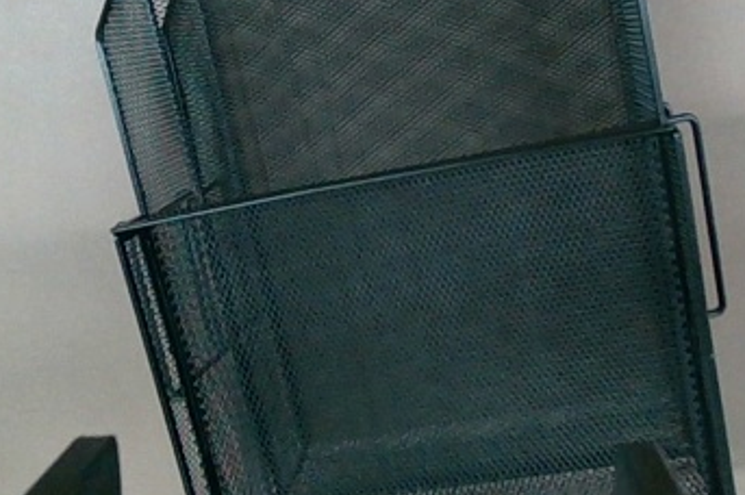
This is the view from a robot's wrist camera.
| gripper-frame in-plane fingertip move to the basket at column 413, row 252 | right by 0.3 cm and down by 3.9 cm |
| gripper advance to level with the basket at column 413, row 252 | 34.7 cm |
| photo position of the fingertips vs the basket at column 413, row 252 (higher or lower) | lower |
